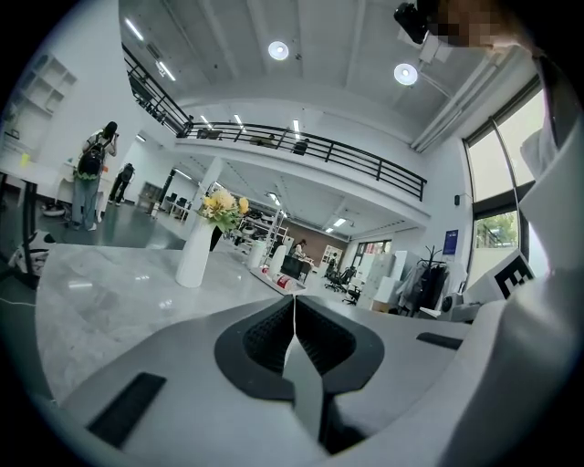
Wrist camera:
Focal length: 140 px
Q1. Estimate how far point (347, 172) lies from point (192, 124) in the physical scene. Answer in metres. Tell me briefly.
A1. Looks like 5.68m.

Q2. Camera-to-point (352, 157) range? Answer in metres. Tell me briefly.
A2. Around 3.07m.

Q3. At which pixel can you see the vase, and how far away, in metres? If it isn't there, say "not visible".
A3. (193, 253), 0.39m

